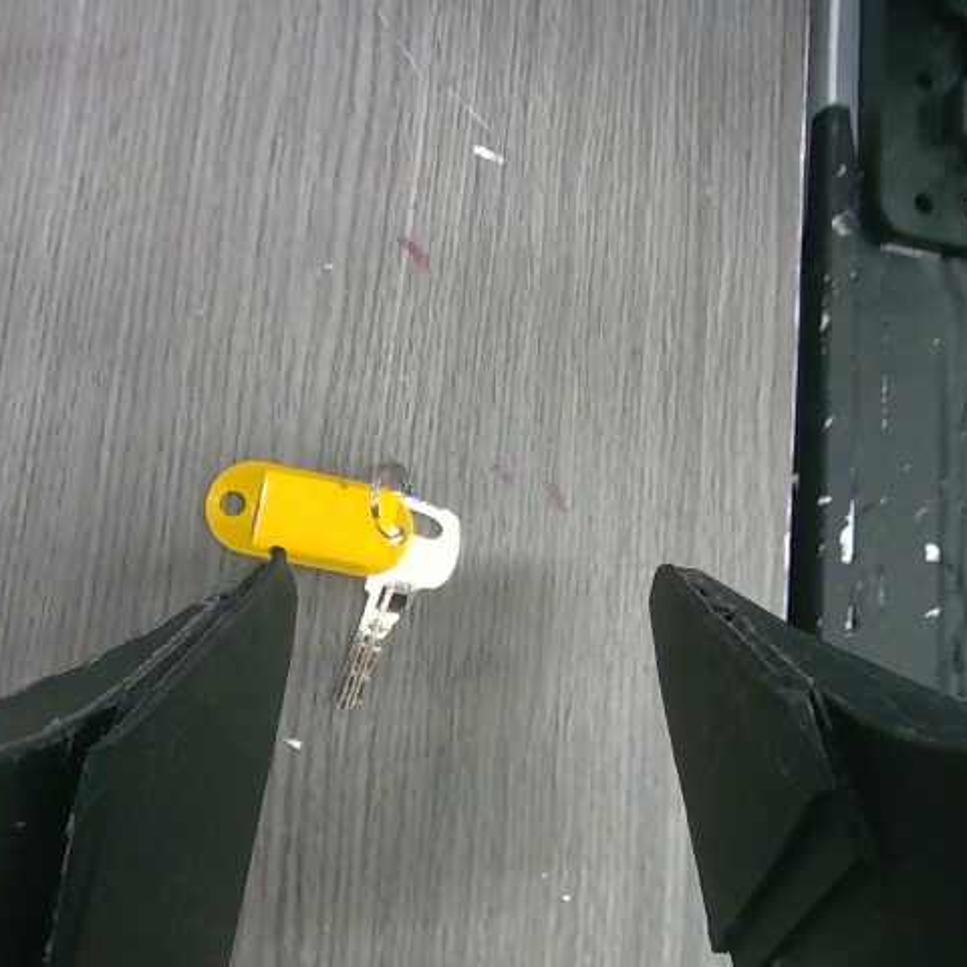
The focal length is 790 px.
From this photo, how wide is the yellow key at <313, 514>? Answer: That'd be about 2.2 centimetres.
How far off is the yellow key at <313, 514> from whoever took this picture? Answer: I'd estimate 18.5 centimetres.
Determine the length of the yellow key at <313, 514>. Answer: It's 4.8 centimetres long.
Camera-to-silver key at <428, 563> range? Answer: Estimated at 19.4 centimetres.
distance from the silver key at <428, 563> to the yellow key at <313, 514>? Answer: Close to 3.0 centimetres.
